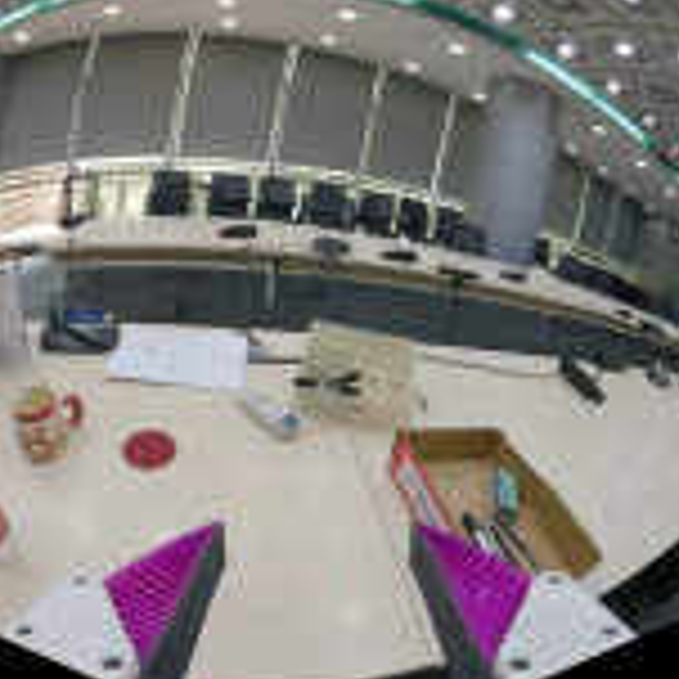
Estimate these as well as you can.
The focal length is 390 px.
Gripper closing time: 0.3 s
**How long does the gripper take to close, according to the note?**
The note says the gripper takes 0.3 s to close.

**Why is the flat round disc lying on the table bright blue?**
The flat round disc on the table is actually red, not blue.

**Pixel (532,384) and the table at (312,510): which is further from the camera? Answer in JSON.**
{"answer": "pixel (532,384)"}

**Need to know the nearer one: pixel (370,604) or pixel (375,258). Answer in JSON.**
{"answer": "pixel (370,604)"}

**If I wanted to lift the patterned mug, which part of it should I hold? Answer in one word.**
Handle

**Going by depth from the camera, is pixel (177,379) the nearer one relative to pixel (586,348)? Answer in JSON.**
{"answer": true}

**If I'm looking through this camera, how far away is pixel (285,370) (mm)? Answer in JSON.**
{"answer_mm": 853}

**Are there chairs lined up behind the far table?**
Yes, a row of dark chairs stands behind the far table.

